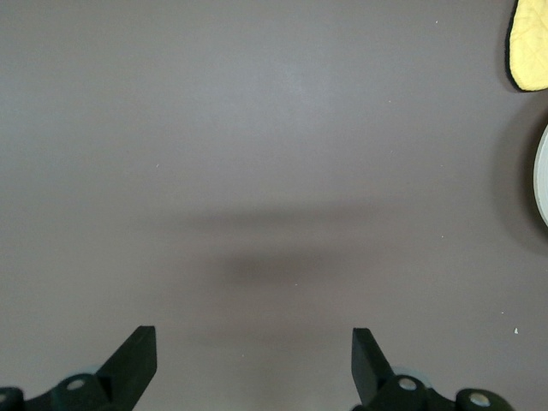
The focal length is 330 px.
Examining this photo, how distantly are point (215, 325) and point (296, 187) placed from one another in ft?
0.911

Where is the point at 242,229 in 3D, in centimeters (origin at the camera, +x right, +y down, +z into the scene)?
(-5.5, 3.3, 53.5)

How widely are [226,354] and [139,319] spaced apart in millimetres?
164

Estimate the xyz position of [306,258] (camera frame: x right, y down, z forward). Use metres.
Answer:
(0.050, 0.080, 0.547)

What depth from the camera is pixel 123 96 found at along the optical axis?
497mm

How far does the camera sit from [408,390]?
0.328ft

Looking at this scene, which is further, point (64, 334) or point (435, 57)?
point (64, 334)

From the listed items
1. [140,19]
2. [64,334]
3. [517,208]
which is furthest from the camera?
[64,334]

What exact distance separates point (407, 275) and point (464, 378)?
232 mm

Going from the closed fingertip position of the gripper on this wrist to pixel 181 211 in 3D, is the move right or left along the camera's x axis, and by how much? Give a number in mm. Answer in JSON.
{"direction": "left", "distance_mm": 142}

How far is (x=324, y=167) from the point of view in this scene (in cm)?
51.7

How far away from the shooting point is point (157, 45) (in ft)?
1.584

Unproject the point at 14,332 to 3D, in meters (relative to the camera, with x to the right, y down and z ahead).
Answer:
(-0.459, 0.216, 0.575)

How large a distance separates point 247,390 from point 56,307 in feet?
1.190

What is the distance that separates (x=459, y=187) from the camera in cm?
52.5

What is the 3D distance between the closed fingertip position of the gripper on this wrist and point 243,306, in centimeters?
41.6

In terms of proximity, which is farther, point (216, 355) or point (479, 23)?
point (216, 355)

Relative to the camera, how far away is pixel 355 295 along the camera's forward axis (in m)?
0.561

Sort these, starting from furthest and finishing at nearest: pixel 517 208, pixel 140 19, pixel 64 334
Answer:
pixel 64 334 → pixel 517 208 → pixel 140 19

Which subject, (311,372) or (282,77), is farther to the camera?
(311,372)

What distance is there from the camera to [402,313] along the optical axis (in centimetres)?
56.8

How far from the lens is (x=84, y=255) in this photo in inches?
21.54

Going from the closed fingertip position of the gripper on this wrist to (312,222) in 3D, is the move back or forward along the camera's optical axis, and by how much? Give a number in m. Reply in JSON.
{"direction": "forward", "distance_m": 0.370}

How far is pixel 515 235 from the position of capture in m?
0.541

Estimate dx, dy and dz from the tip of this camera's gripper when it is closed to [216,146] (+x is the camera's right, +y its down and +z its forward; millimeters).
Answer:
(-82, -158, 345)

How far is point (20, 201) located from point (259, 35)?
0.458 m

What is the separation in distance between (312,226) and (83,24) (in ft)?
1.486
